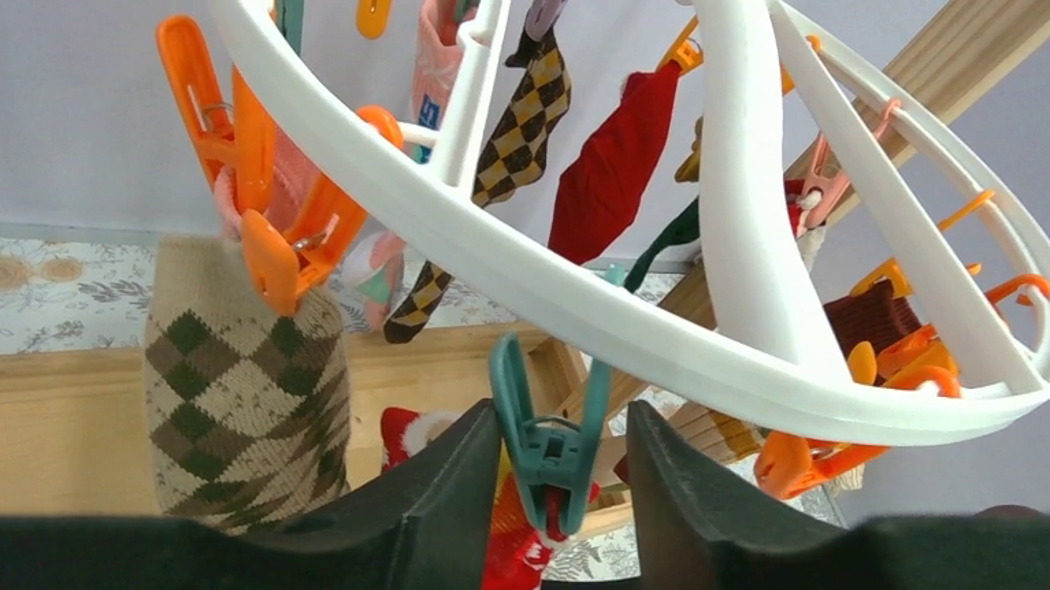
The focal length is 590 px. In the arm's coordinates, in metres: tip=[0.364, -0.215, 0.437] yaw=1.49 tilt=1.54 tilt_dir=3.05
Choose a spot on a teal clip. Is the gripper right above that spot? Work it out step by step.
Teal clip: pixel (542, 459)
Spot straight below the gripper: (565, 408)
Gap right in the picture: about -0.003 m
Gap up in the picture: about -0.011 m
Picture right, in the arm's axes = (cos(yaw), sin(yaw)) = (cos(1.49), sin(1.49)) = (0.081, 0.997)
Picture up, in the arm's axes = (-sin(yaw), cos(yaw)) = (-0.997, 0.081)
Move = gap right * picture right + gap up * picture up = -0.003 * (0.081, 0.997) + (-0.011) * (-0.997, 0.081) = (0.011, -0.004) m
New position = tip + move = (0.364, -0.215) + (0.011, -0.004) = (0.375, -0.219) m
Length of the move = sqrt(0.011^2 + (-0.004)^2) = 0.012 m
Lined up (within 0.02 m)? 0.012 < 0.02, so yes
